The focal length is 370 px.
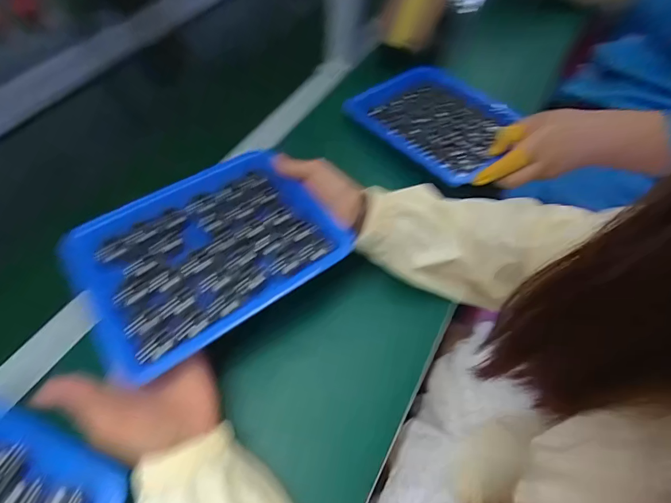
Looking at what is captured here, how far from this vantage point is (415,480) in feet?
1.36

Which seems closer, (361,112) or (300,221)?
(300,221)

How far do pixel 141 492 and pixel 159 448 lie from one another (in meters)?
0.03

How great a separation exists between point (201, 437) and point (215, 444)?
0.037 ft

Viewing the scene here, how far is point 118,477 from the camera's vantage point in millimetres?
253

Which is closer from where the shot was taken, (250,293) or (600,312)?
(600,312)

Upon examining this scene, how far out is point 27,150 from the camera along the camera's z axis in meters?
1.07

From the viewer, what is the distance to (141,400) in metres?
0.27

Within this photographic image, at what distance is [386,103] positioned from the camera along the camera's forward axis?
0.55 meters

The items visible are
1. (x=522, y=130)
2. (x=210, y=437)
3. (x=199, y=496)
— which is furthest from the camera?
(x=522, y=130)

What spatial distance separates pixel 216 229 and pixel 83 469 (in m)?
0.21

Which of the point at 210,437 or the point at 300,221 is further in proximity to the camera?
the point at 300,221

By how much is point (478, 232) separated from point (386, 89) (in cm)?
29.5

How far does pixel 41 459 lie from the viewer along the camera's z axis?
0.851 ft

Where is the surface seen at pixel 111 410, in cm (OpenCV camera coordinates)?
(-15.3, 10.9, 25.4)

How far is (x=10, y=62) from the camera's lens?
0.80 meters

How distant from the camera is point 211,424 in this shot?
284mm

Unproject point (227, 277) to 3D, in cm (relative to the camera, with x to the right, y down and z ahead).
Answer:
(-9.8, 2.4, 33.7)

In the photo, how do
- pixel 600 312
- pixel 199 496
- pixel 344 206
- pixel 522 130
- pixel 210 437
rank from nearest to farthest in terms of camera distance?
1. pixel 600 312
2. pixel 199 496
3. pixel 210 437
4. pixel 344 206
5. pixel 522 130

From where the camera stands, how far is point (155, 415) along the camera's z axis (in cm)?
26.7

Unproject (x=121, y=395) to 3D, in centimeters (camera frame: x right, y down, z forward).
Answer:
(-15.1, 10.2, 26.1)

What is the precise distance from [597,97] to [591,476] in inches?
25.97

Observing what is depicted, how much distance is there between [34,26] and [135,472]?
0.99 metres
